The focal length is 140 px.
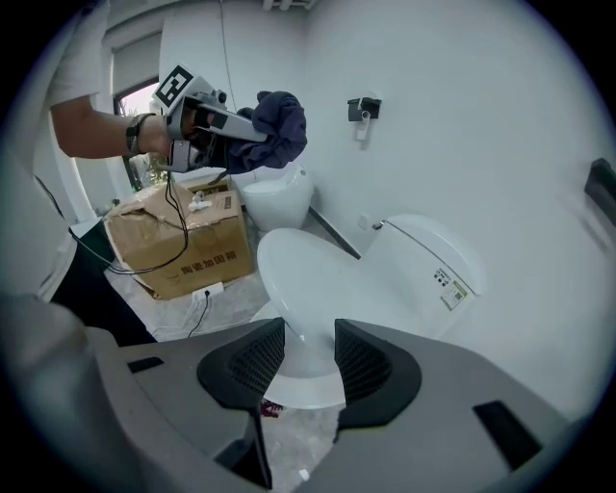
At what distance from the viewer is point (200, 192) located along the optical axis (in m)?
0.906

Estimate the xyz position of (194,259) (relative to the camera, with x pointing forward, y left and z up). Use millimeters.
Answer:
(698, 663, -59)

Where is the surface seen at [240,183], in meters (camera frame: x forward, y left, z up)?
(1.514, 0.830, 0.770)

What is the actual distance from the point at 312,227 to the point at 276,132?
54.09 inches

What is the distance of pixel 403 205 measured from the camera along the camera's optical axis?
65.6 cm

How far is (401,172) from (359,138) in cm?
34.8

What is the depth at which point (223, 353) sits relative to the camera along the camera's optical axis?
53 millimetres

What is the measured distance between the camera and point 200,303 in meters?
0.751

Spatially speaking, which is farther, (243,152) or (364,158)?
(364,158)

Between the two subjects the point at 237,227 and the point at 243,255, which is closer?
the point at 237,227

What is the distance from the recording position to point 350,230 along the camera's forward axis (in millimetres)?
1134

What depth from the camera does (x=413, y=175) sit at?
22.01 inches

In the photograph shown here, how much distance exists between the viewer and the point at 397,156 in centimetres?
60.0

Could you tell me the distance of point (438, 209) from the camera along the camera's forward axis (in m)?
0.495

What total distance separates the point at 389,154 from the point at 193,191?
1388mm

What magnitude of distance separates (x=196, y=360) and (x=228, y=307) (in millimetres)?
909

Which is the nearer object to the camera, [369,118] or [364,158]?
[369,118]
